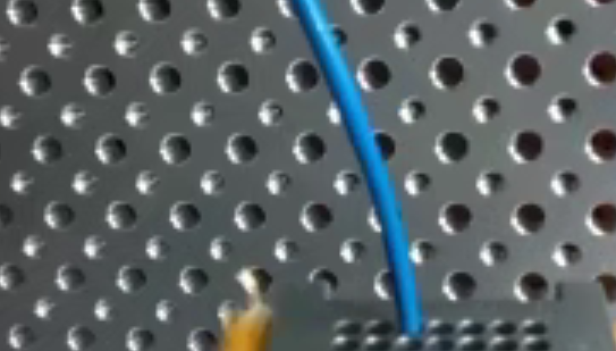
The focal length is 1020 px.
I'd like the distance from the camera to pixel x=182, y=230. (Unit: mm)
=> about 305 mm
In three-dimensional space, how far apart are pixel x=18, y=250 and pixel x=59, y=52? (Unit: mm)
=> about 64 mm
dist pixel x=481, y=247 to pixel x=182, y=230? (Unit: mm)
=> about 89 mm
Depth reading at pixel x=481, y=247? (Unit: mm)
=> about 278 mm
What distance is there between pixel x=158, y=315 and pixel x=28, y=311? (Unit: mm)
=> about 43 mm
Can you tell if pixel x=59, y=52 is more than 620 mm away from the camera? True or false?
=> false
